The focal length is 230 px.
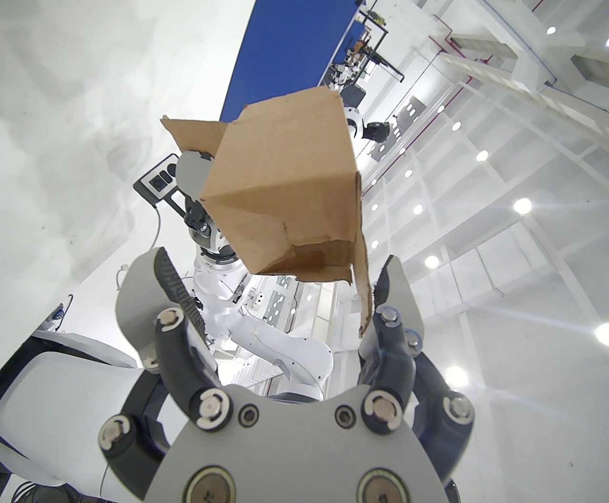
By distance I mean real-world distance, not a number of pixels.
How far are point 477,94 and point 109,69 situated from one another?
8.810m

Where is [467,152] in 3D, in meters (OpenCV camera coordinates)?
(4.486, -2.749, 5.737)

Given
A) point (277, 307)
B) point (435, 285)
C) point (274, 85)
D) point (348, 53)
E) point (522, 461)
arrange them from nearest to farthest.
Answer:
point (274, 85) < point (348, 53) < point (522, 461) < point (435, 285) < point (277, 307)

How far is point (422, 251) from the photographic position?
5794 mm

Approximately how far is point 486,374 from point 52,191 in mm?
6269

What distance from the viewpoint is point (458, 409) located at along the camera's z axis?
0.066 m

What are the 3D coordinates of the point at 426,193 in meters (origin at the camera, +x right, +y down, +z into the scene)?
(3.675, -1.802, 6.331)

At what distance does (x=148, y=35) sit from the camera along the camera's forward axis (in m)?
0.205

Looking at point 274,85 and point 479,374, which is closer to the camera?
point 274,85

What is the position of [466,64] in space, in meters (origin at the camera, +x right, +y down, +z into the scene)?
(4.547, -5.158, 5.569)

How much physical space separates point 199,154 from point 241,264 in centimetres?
18.2

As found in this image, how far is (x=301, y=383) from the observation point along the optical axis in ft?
1.794

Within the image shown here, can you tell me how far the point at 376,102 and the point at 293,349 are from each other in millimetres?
8024

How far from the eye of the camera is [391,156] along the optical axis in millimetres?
7902

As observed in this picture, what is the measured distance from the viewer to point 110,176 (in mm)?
267

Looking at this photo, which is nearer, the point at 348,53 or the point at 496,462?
the point at 348,53

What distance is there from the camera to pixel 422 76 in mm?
6575

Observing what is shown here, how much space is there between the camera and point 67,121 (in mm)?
179

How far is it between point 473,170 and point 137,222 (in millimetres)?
7028

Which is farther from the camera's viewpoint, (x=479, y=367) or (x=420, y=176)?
(x=420, y=176)

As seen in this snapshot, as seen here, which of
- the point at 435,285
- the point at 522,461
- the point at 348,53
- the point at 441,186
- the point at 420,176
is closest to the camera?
the point at 348,53

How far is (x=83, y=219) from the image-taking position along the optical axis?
0.852ft

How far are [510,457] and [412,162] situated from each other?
761.9 centimetres
